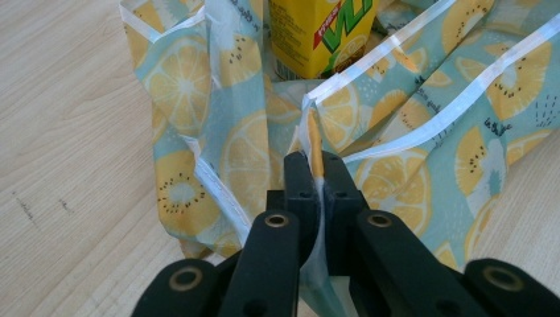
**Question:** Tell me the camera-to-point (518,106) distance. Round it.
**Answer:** 16cm

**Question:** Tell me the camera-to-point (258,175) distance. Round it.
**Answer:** 13cm

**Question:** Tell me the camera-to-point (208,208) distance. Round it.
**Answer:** 16cm

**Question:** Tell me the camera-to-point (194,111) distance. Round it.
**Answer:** 17cm

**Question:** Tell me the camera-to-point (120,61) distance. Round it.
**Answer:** 25cm

